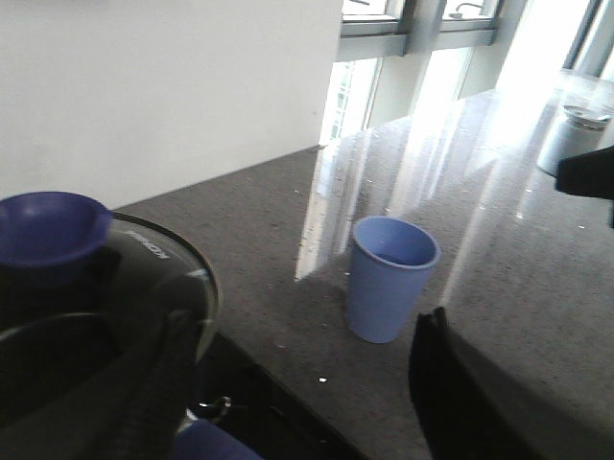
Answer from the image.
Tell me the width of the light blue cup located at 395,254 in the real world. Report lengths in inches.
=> 2.7 inches.
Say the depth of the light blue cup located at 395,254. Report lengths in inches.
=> 19.2 inches.
